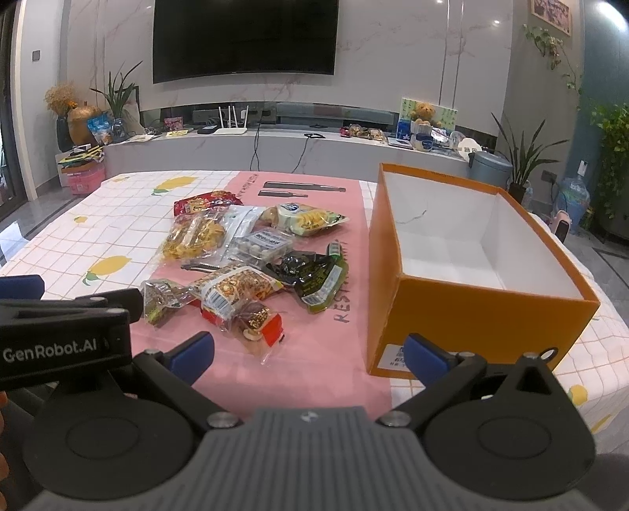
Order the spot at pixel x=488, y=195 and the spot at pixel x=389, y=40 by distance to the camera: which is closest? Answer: The spot at pixel x=488, y=195.
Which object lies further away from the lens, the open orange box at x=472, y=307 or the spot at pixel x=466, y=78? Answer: The spot at pixel x=466, y=78, I'd say.
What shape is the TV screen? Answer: The TV screen is rectangular.
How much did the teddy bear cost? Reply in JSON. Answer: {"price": null, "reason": "can't tell from the photo"}
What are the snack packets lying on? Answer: The snack packets are lying on a pink mat on the table.
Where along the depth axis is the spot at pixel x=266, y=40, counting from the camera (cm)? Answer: Around 135.0cm.
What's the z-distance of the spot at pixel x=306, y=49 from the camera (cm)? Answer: The camera is 137.4cm from the spot at pixel x=306, y=49.
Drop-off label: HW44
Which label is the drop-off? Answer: The drop-off label is HW44.
